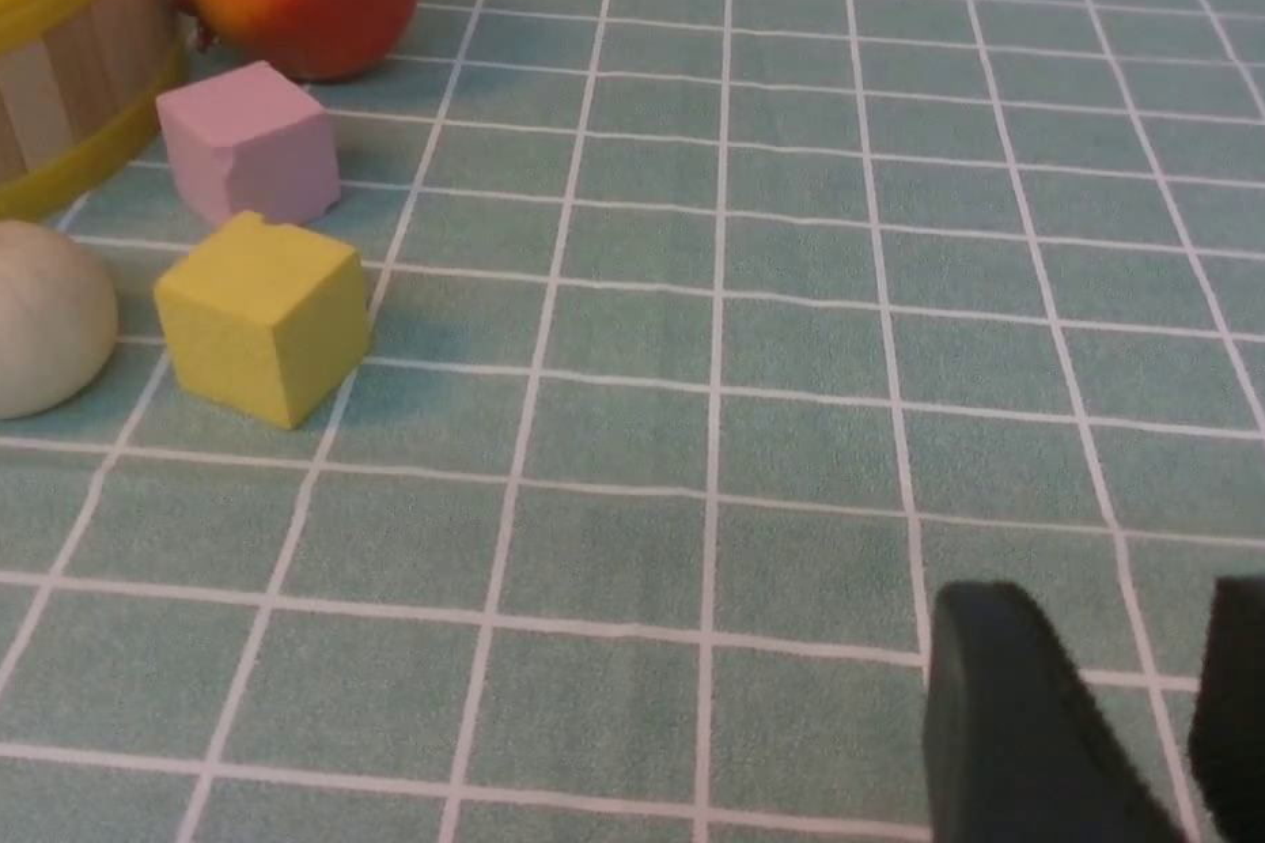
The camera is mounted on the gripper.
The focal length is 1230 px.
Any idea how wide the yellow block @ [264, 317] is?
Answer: 5.4 centimeters.
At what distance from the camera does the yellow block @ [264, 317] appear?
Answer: 28.6 centimeters.
